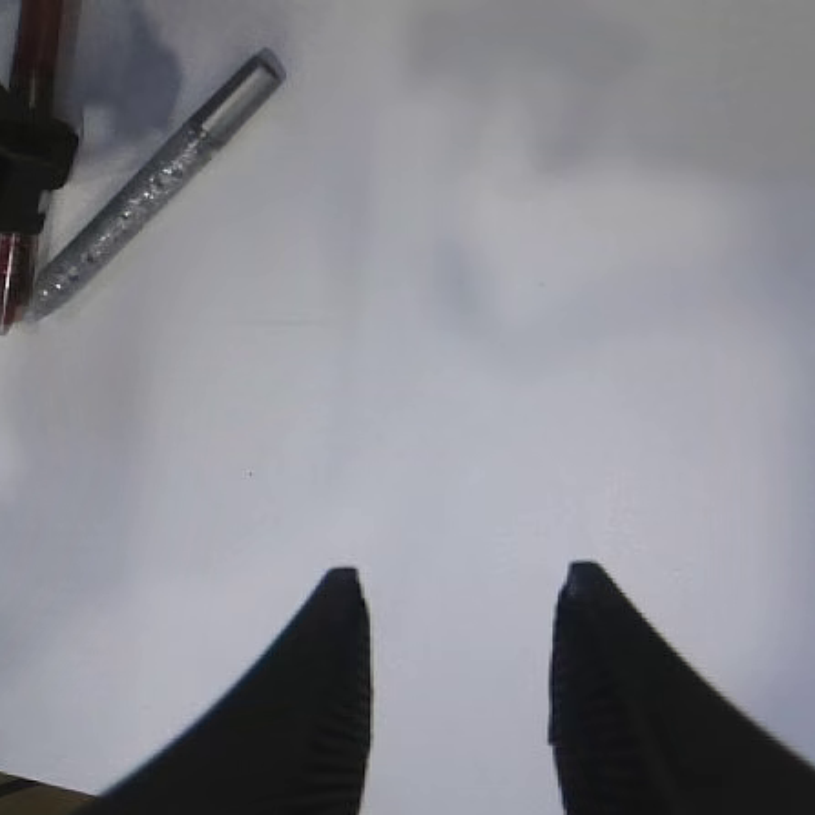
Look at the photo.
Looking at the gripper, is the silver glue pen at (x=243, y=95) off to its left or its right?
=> Left, as far as I can tell.
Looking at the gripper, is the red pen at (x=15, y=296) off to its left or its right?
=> Left, as far as I can tell.
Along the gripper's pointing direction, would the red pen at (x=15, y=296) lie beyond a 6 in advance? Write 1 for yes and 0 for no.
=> 1
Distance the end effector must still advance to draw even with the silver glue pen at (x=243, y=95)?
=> 22.2 cm from the fingertips.
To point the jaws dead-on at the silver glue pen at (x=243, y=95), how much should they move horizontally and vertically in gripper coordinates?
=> Move 6.7 cm to the left and 4.3 cm up.
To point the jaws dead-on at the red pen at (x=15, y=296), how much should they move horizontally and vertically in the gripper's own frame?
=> In gripper coordinates, pointing the fingers straight at the red pen at (x=15, y=296) calls for a shift of 15.8 cm to the left and 2.8 cm down.
